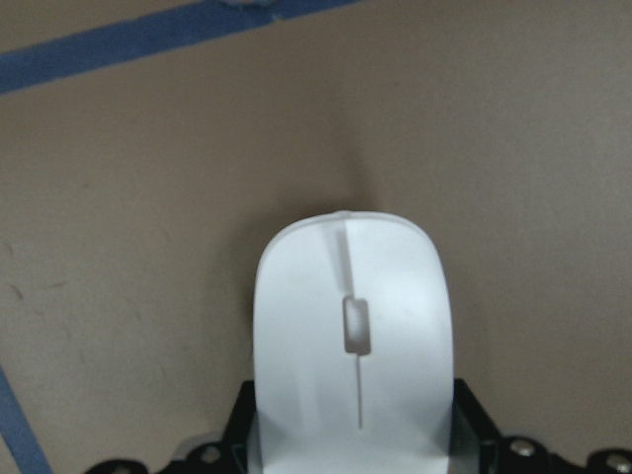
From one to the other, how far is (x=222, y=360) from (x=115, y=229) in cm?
5.5

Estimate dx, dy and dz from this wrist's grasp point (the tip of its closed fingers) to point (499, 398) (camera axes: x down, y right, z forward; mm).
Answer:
(0, 53, 6)

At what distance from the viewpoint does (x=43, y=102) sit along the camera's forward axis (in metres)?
0.127

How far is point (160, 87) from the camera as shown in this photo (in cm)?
12.9

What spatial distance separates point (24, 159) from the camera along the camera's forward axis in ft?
0.429

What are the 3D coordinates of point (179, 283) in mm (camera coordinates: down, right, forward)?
(16, -45, 144)

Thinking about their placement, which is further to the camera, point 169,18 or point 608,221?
point 608,221

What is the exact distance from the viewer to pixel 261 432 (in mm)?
133

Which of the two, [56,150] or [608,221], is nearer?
[56,150]

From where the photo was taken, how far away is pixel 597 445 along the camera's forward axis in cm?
17.5

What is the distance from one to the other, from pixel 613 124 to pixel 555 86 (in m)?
0.024

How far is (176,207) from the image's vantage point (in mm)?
138

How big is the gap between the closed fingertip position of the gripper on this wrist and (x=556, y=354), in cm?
7.5

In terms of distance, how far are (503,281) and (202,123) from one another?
0.109 metres

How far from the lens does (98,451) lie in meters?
0.157

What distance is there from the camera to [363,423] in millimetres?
134

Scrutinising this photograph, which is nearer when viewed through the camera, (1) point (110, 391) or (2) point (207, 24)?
(2) point (207, 24)

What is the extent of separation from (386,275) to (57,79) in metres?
0.107

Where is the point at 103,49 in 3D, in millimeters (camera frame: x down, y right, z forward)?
(-51, -60, 125)

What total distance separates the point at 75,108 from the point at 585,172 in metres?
0.156

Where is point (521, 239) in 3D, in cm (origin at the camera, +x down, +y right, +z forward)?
(0.2, 6.6, 15.1)

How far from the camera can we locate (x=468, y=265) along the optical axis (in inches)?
5.96

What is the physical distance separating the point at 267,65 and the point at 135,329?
0.092 meters

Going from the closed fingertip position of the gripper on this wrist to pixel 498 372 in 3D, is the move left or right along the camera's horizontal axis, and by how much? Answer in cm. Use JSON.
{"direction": "right", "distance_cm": 5.2}
